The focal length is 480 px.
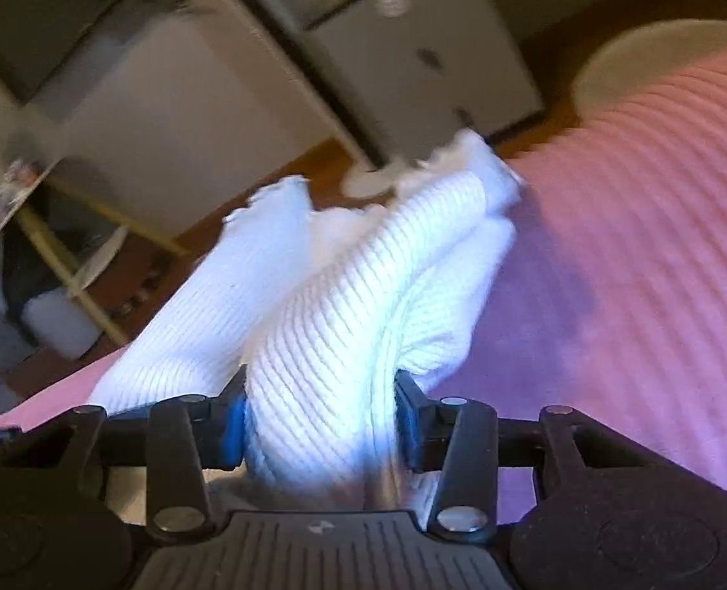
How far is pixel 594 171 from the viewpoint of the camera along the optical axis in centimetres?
20.7

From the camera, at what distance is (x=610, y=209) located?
188 millimetres

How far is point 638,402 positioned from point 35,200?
81.64 inches

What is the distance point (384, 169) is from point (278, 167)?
1.654 ft

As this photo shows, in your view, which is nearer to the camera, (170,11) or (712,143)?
(712,143)

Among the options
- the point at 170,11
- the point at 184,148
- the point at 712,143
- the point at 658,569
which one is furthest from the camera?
the point at 184,148

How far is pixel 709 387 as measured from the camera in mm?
120

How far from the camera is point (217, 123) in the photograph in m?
1.574

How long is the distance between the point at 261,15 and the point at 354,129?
420 mm

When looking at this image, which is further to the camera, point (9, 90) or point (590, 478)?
point (9, 90)

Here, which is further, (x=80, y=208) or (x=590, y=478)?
(x=80, y=208)

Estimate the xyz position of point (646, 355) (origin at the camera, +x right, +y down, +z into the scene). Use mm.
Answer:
(96, 22, 142)

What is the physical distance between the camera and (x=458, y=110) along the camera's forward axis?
3.539ft

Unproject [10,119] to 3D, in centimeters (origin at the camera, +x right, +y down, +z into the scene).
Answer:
(-141.5, -69.7, 145.2)

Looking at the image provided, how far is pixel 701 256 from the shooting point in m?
0.146

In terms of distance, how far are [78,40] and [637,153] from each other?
5.517 feet

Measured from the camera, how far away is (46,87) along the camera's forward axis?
1399mm

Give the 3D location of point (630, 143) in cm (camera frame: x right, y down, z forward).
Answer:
(13.3, -7.1, 20.1)

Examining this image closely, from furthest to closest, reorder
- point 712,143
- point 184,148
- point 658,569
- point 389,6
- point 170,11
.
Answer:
point 184,148 → point 170,11 → point 389,6 → point 712,143 → point 658,569

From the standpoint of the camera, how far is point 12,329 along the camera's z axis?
2.274 meters

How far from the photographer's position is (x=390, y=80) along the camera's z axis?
1.029 meters

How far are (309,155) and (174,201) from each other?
60.3 cm

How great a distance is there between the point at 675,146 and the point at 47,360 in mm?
2775
